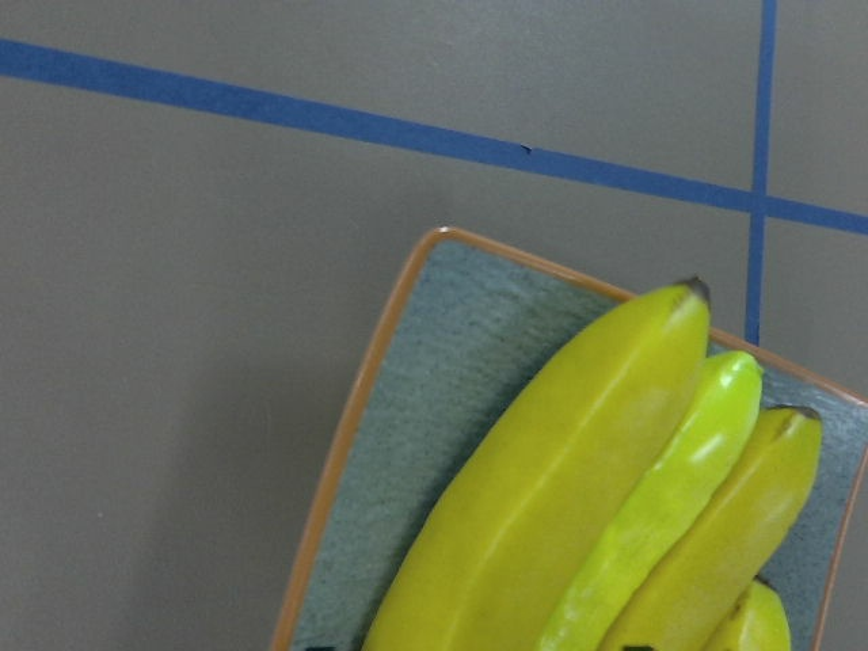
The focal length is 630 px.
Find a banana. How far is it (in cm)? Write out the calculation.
Location: (510, 529)
Opposite edges: (486, 435), (610, 517)
Size in pixels = sqrt((610 - 486)^2 + (517 - 435)^2) = 149 px
True size ≈ 4.0 cm
Distance from the camera = focal length * true size / size in pixels = 630 * 4.0 / 149 = 16.9 cm
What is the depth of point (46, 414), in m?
0.184
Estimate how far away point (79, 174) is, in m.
0.185
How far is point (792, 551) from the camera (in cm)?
24.3
